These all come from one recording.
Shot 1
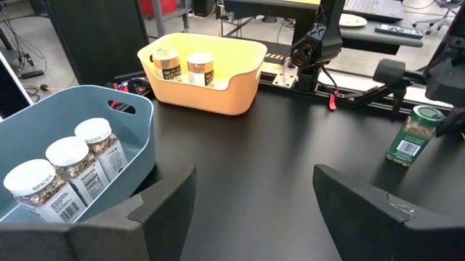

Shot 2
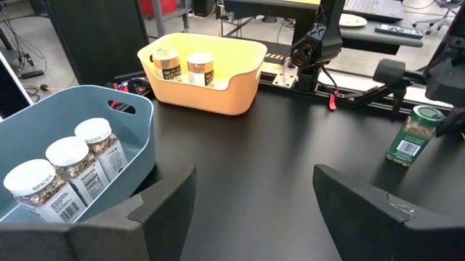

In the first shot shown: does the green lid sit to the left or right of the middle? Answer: right
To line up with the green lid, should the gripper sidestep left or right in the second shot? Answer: right
